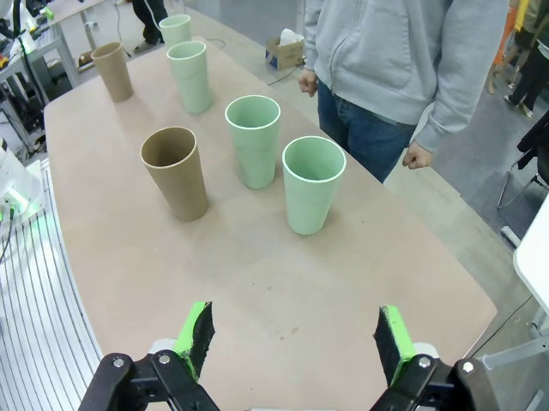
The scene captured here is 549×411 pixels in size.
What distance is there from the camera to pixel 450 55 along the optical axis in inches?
18.83

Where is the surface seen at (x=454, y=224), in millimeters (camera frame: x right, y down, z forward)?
(1037, 51, 1570)

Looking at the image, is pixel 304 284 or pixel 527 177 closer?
pixel 304 284

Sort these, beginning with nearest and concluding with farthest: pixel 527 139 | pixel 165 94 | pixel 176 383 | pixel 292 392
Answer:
1. pixel 176 383
2. pixel 292 392
3. pixel 165 94
4. pixel 527 139

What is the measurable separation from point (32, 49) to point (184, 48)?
1.838 m

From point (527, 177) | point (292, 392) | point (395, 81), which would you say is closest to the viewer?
point (292, 392)

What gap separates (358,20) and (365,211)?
0.414 metres

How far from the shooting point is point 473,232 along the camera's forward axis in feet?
5.060

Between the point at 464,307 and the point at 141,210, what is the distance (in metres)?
0.624

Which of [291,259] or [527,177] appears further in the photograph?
[527,177]

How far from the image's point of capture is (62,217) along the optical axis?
0.551m

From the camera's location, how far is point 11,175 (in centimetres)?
64.6

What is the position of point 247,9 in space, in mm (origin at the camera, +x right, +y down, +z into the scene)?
(-332, -2542, 3194)

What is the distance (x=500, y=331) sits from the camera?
47.42 inches

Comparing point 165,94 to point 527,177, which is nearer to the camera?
point 165,94

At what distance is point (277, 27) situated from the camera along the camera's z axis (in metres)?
2.836

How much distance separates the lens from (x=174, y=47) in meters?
0.604

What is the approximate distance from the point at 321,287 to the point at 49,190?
840 mm

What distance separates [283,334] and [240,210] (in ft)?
0.774

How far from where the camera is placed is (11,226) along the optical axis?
661mm

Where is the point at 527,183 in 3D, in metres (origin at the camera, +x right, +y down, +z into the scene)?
(1.882, -0.240, 1.727)

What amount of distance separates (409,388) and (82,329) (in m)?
0.704

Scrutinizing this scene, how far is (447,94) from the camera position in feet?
1.820
